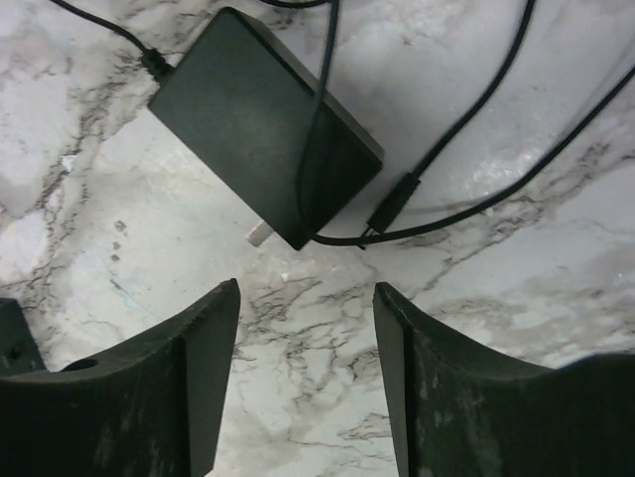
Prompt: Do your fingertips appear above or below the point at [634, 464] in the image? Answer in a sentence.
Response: The fingertips appear above the point at [634, 464] in the image.

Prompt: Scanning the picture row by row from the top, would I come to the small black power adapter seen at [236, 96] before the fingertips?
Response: Yes.

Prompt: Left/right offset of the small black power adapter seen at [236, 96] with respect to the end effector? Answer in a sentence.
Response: The lateral shift required before the jaws line up with the small black power adapter seen at [236, 96] is 2.1 cm to the left.

